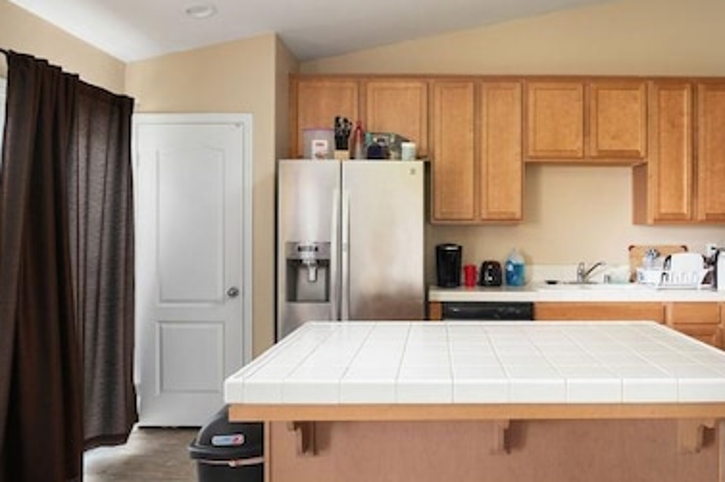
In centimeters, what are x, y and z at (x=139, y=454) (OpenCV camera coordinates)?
(-123, 120, 370)

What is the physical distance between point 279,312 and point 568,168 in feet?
7.40

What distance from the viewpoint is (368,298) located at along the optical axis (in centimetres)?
379

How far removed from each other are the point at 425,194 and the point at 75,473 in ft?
8.07

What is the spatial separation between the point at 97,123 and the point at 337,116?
1455 millimetres

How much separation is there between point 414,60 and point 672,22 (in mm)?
1904

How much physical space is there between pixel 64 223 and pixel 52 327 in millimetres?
477

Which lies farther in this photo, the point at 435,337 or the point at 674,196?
the point at 674,196

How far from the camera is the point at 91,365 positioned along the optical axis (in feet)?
11.5

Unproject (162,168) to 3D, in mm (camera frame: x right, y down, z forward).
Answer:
(-1225, -457, 4074)

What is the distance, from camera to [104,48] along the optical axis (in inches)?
150

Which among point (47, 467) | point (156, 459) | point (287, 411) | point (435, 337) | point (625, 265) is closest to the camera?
point (287, 411)

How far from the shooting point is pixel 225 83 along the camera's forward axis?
13.2 feet

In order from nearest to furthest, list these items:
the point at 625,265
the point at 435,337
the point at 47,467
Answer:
1. the point at 435,337
2. the point at 47,467
3. the point at 625,265

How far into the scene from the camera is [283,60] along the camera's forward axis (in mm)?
4193

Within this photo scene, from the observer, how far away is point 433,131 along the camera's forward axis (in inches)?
164

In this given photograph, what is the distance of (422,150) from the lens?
4179mm

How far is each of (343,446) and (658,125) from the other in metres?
3.26

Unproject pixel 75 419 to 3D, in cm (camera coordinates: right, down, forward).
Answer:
(-133, 84, 315)

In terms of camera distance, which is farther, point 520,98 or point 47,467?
point 520,98

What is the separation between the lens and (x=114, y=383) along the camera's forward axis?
11.8 feet

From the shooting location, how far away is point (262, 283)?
398 cm
